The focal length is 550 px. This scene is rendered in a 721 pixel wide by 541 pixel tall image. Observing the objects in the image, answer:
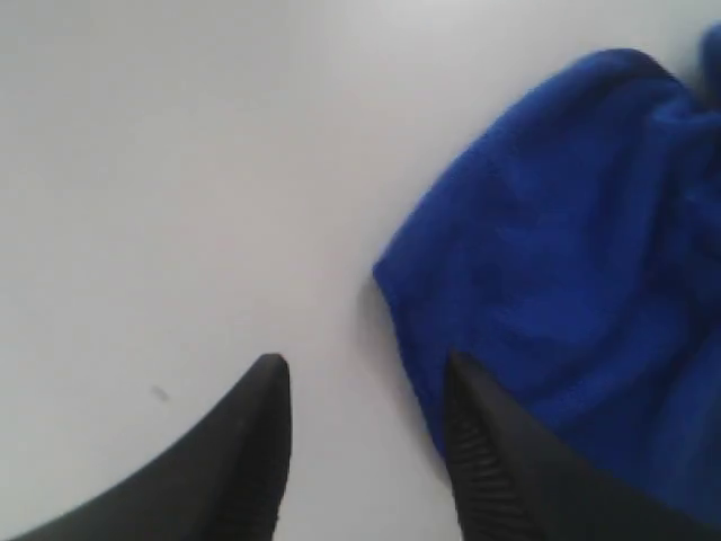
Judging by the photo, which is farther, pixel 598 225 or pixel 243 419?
pixel 598 225

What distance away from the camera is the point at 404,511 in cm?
16.9

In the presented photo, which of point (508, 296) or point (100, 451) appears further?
point (508, 296)

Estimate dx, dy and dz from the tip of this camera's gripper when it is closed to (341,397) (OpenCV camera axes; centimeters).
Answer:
(-0.7, 1.5, 5.3)

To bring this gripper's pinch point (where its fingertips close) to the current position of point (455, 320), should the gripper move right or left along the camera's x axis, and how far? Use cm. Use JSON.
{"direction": "right", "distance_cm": 3.1}

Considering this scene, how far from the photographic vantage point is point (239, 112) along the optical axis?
18.5cm

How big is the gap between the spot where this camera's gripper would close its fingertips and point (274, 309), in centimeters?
6.1

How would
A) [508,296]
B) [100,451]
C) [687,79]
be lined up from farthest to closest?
[687,79], [508,296], [100,451]

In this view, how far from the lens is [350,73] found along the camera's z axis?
20.0 centimetres

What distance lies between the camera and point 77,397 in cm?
15.3

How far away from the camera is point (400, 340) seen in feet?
0.59

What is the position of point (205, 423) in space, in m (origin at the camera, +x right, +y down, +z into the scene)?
(-0.024, 0.028, 0.087)

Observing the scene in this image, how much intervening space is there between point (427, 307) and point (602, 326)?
0.214 ft

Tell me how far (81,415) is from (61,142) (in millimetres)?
79

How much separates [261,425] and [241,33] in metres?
0.15

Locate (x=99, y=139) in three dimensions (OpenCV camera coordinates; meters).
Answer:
(-0.079, -0.032, 0.170)

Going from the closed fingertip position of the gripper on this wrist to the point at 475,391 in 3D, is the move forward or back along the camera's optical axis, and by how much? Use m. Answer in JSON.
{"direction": "back", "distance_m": 0.024}

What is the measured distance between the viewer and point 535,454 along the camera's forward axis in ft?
0.26

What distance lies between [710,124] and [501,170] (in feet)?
0.31

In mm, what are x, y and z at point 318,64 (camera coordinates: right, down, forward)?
(-14, -64, 197)

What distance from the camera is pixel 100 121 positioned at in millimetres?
172

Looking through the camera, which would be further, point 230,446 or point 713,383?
point 713,383

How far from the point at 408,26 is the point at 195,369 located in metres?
0.14

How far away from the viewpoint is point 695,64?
25.1 cm

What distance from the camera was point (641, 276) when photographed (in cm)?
21.1

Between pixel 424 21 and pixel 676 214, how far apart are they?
0.12 m

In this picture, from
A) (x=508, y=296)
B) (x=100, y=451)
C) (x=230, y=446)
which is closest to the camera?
(x=230, y=446)
